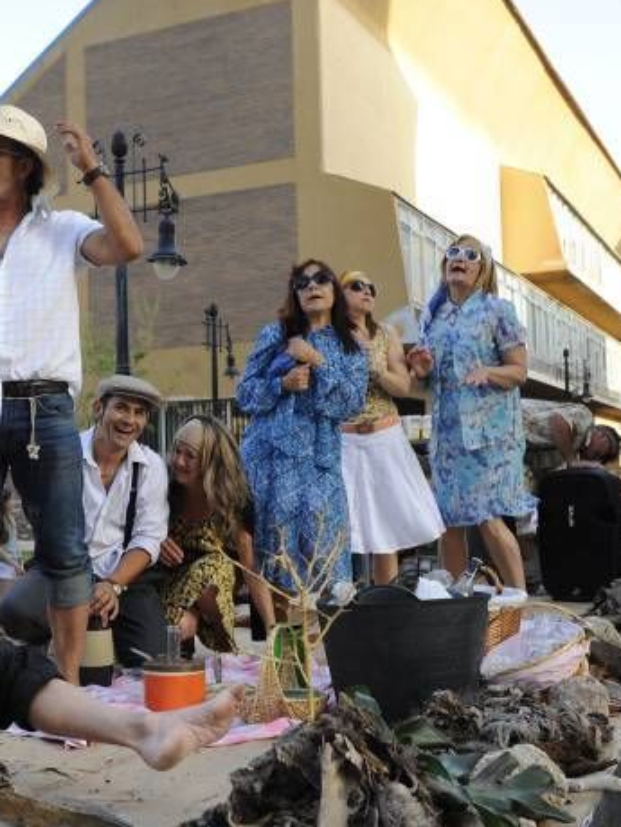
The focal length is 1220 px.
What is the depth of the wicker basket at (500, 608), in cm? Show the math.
Opposite edges: (483, 567), (488, 652)
True size ≈ 29.2 cm
Size in pixels = √((488 - 483)² + (652 - 567)²) = 85 px
Distance = focal length · true size / size in pixels = 1220 · 29.2 / 85 = 419.1 cm
